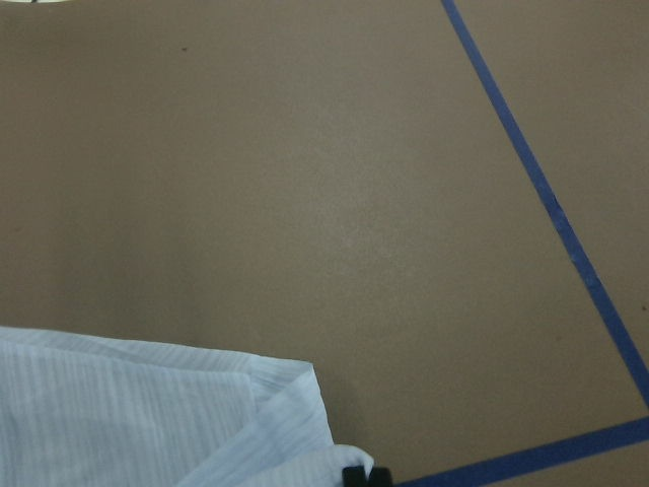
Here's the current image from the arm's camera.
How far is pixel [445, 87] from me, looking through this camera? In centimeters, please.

34.2 centimeters

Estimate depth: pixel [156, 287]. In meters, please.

0.266 meters

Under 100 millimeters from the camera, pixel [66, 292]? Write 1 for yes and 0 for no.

0

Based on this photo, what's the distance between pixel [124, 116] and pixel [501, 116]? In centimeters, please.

26.4 centimeters

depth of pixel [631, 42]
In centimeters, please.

36.6 centimeters

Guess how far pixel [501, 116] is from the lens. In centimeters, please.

32.9 centimeters

